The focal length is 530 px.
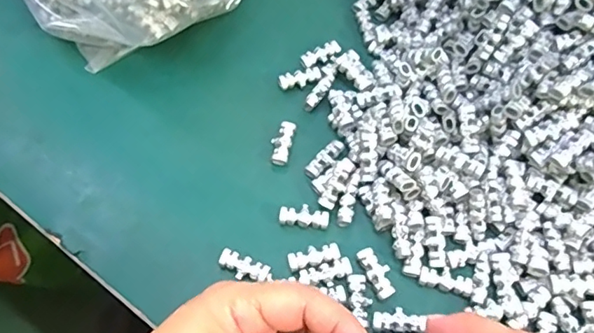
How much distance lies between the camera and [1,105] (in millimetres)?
359

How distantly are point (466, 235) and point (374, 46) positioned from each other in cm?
15.4

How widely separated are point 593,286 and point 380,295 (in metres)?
0.119

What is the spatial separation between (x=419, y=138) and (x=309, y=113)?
0.079 m

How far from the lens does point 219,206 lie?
1.084 ft

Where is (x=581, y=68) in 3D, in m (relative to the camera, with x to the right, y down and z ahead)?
(0.174, -0.060, 0.323)

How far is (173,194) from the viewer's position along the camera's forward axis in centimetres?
33.6

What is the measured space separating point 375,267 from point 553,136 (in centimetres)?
13.4

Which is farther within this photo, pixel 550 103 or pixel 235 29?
pixel 235 29

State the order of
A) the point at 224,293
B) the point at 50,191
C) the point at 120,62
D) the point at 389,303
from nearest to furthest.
the point at 224,293 → the point at 389,303 → the point at 50,191 → the point at 120,62

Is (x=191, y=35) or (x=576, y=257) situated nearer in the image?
(x=576, y=257)

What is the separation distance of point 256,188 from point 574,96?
0.664ft

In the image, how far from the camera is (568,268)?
298 millimetres

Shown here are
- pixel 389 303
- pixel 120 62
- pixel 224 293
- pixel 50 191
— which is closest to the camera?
pixel 224 293

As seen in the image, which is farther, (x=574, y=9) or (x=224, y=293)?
(x=574, y=9)

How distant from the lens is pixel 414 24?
377 millimetres

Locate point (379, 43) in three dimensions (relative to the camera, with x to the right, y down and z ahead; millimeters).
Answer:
(60, -89, 384)

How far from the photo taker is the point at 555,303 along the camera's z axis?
11.63 inches

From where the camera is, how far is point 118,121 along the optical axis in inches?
14.18

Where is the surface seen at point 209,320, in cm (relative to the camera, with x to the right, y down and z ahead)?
(-3.7, 6.5, 22.3)

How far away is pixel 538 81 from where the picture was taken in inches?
12.79

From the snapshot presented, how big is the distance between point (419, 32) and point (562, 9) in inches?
3.53

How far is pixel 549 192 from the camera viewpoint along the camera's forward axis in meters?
0.316
